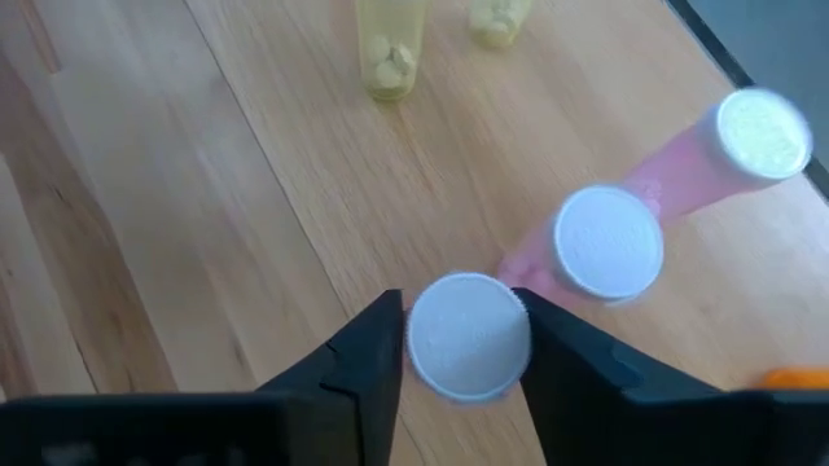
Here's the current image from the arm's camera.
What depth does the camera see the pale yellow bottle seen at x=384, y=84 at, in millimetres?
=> 162mm, roughly.
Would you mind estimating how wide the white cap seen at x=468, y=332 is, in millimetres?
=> Approximately 26mm.
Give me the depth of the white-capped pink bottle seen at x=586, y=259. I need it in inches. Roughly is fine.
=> I'd say 4in.
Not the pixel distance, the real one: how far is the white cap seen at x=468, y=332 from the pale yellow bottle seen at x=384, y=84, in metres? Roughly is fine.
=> My estimate is 0.11m.
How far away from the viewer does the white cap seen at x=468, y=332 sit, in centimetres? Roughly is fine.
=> It's roughly 9cm from the lens.
